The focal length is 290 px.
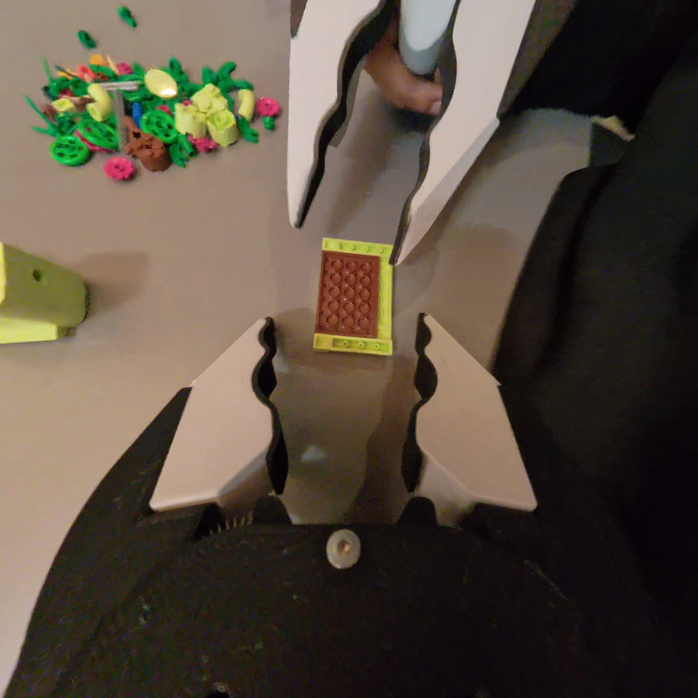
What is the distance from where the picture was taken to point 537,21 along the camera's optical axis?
10.1 centimetres

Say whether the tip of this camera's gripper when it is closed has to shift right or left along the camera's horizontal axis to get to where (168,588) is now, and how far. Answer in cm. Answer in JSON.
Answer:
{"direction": "left", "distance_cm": 2.8}

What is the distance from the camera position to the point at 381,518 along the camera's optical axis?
0.139 m

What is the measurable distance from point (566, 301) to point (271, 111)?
0.680 feet

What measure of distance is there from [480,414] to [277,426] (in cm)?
5.6

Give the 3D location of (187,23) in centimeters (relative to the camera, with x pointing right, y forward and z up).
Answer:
(-11.2, 20.3, 22.5)

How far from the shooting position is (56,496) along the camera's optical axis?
12.5cm

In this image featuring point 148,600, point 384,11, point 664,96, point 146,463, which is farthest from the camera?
point 664,96

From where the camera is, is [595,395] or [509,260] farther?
[509,260]

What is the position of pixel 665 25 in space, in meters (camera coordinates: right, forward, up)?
(0.200, 0.185, 0.205)

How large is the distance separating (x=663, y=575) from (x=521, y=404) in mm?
57

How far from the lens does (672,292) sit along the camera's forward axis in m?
0.113

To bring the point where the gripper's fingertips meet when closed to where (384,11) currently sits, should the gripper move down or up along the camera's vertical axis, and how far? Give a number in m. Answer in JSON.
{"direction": "up", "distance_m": 0.108}

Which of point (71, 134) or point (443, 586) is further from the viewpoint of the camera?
point (71, 134)

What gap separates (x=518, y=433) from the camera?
76mm

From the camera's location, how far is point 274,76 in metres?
0.201

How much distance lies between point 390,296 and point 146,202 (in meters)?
0.147

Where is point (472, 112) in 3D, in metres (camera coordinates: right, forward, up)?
(0.046, 0.110, 0.089)

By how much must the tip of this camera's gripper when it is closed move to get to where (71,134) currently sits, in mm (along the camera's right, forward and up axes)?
(-158, 14, 108)

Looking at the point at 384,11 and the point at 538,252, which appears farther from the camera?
the point at 538,252

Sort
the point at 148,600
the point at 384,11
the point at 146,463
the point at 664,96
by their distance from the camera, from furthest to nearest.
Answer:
the point at 664,96 > the point at 384,11 > the point at 146,463 > the point at 148,600

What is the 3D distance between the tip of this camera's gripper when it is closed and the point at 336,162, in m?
0.112

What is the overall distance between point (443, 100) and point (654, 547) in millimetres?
169

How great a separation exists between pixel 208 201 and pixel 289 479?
16.0cm

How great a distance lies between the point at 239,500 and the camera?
64mm

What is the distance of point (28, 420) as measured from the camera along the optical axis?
0.131 meters

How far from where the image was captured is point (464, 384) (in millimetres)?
92
